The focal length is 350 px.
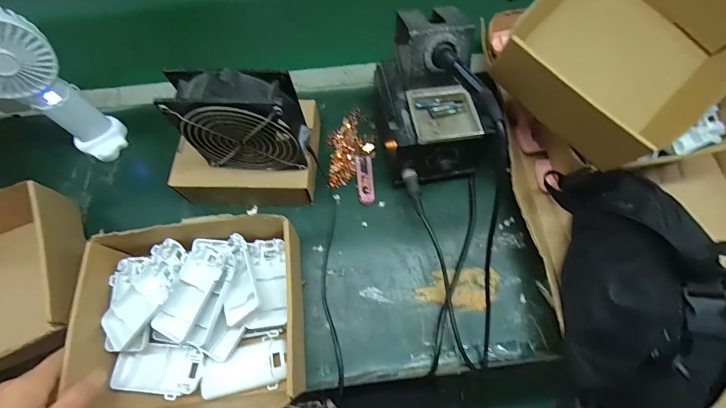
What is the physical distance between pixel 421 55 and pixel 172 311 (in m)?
0.37

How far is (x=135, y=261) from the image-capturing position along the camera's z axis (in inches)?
15.34

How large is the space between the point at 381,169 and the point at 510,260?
19.7cm

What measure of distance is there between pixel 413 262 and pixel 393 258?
2.5 cm

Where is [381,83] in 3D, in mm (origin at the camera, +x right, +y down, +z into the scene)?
(23, -150, 429)

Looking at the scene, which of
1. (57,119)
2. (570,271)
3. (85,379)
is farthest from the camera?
(57,119)

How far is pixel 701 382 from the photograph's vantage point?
0.31 metres

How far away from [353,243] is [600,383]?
27.8cm

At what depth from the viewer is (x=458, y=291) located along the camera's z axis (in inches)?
15.92

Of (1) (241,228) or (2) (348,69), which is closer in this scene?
(1) (241,228)

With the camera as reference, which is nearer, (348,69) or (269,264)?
(269,264)

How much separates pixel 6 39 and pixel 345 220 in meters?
0.39

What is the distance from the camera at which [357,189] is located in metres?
0.45

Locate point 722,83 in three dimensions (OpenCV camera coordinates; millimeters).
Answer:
(338, -114, 325)

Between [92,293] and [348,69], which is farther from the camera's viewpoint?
[348,69]

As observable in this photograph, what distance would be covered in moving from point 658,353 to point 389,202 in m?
0.30

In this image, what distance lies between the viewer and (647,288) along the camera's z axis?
320mm

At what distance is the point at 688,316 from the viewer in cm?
32.0

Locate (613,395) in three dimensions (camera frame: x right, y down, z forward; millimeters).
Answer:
(221, 170, 307)

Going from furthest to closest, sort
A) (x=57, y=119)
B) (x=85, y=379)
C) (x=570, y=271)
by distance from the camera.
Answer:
1. (x=57, y=119)
2. (x=570, y=271)
3. (x=85, y=379)

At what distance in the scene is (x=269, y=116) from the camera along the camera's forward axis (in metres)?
0.31

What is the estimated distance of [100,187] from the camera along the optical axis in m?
0.47

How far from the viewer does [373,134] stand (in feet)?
1.60
